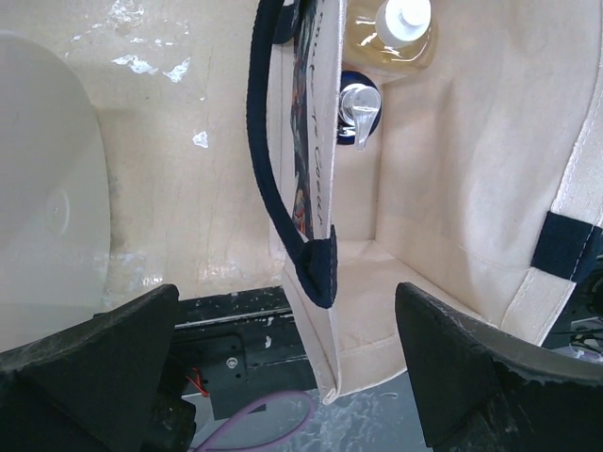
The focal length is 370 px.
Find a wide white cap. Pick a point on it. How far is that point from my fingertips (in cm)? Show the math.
Where the fingertips would meet: at (285, 290), depth ≈ 14.8 cm
Wide white cap: at (402, 21), depth ≈ 22.1 cm
Forward = object depth − fingertip depth = 22.1 − 14.8 = 7.3 cm
Right of the fingertips ≈ 6.7 cm
Down from the fingertips ≈ -15.1 cm
Distance = √(forward² + right² + down²) = √(7.3² + 6.7² + (-15.1)²) = 18.1 cm
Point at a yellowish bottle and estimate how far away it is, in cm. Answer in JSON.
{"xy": [390, 35], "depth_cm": 22.9}
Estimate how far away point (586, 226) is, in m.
0.21
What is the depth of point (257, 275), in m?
0.44
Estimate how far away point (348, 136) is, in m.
0.26
